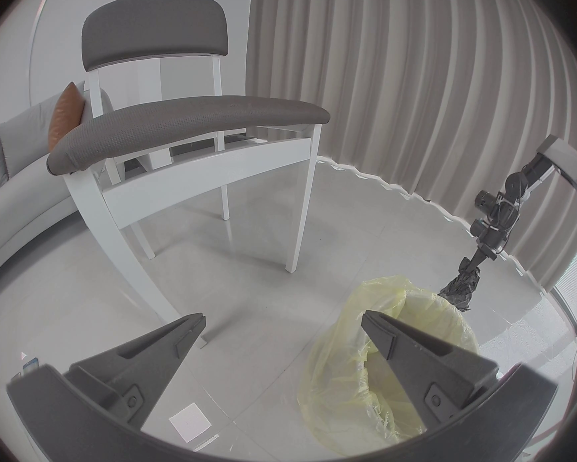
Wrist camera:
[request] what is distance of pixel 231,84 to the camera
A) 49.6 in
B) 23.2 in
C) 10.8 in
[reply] A)
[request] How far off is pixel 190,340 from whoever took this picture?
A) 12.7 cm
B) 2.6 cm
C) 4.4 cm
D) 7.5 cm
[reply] D)
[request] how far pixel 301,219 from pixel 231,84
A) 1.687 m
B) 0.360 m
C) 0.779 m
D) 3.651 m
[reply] A)
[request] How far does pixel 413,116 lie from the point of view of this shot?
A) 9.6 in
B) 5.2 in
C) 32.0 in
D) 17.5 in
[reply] C)
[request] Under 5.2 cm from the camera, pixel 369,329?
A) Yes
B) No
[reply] B)
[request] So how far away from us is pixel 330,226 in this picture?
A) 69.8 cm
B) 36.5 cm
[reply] A)
